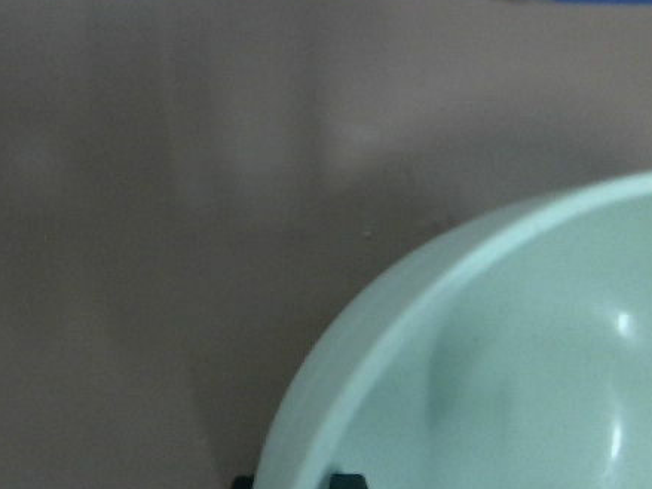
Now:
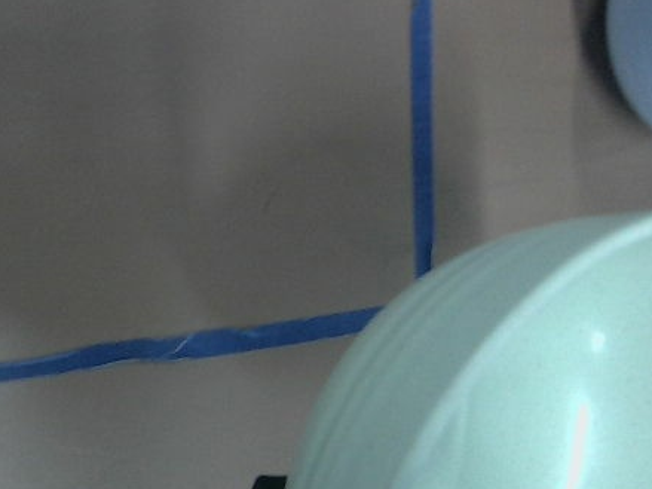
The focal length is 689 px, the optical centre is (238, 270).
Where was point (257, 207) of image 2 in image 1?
out of view
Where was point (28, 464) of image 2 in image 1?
[270, 153]
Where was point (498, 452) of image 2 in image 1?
out of view
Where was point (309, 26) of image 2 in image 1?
out of view
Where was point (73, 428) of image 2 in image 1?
[348, 98]
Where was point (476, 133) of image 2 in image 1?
out of view
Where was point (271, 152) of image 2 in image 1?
out of view
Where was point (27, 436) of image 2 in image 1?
[272, 99]
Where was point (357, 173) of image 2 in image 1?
out of view
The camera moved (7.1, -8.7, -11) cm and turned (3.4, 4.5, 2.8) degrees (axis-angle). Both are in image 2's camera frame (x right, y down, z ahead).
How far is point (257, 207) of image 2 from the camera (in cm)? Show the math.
Match in image 1: out of view, so can't triangulate
Depth by eye ≈ 27.0 cm
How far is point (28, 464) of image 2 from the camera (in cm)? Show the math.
Match in image 1: (270, 153)
Lens distortion: small
Without the rotation = (270, 153) rotated by (-3.4, -4.5, -2.8) degrees = (211, 195)
Parallax in y = 195 − 464 = -269 px
Pixels from centre = 195 − 270 = -75 px
Depth = (focal length × move down − pixels from centre × move ahead) ÷ parallax = (689 × (-8.7) − (-75) × (-11)) ÷ (-269) = (-5994.3 − 825) ÷ (-269) = -6819.3 ÷ (-269) = 25.4 cm
